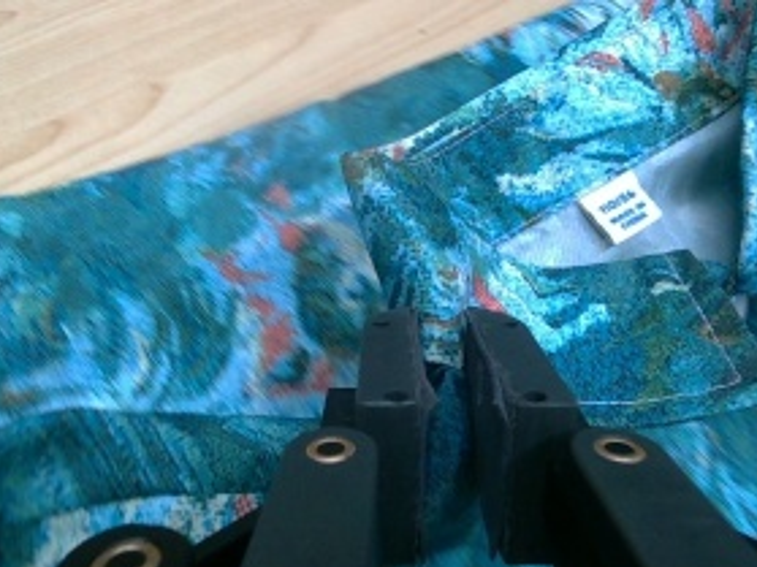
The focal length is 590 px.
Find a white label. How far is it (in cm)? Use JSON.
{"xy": [622, 210], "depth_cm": 13.2}
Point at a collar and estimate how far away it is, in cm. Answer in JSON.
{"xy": [565, 231], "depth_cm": 13.3}
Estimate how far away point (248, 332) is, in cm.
15.2
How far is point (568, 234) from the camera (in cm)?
13.3
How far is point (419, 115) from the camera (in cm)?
20.1
